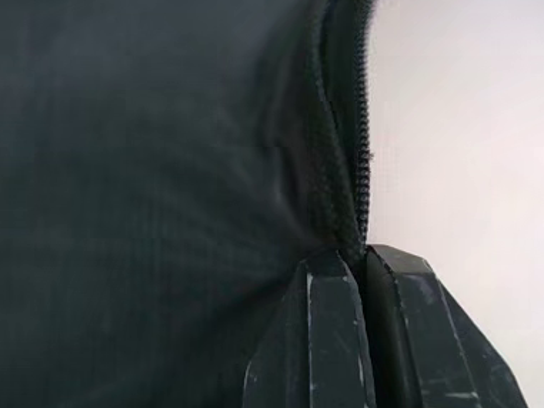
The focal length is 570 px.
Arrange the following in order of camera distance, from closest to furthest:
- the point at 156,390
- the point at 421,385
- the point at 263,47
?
the point at 421,385
the point at 156,390
the point at 263,47

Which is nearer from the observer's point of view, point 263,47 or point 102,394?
point 102,394

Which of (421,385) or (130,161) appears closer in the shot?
(421,385)

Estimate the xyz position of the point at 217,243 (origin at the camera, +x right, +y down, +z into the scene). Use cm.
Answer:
(-1.1, 0.8, 11.4)

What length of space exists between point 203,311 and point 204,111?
0.050 metres

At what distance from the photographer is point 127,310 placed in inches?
4.26

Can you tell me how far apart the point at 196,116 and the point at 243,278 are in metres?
0.045

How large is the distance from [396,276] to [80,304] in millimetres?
64

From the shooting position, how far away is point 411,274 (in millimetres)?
79

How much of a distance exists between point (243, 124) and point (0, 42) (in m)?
0.075

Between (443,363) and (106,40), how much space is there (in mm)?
125

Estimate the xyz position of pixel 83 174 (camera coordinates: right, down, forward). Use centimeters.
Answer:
(-4.2, -0.7, 13.0)

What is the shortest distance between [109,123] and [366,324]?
8.6 centimetres

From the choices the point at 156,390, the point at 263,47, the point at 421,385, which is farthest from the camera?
the point at 263,47

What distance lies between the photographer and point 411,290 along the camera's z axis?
0.076 metres

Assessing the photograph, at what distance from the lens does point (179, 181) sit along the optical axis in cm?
12.3

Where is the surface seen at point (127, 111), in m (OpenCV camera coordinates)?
(-0.034, -0.022, 0.137)

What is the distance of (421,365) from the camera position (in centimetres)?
6.4

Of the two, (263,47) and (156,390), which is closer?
(156,390)

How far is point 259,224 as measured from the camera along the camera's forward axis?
11.5 centimetres

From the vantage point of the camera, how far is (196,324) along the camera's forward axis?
104 mm

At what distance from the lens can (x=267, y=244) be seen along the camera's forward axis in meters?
0.112

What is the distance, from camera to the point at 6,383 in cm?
10.3
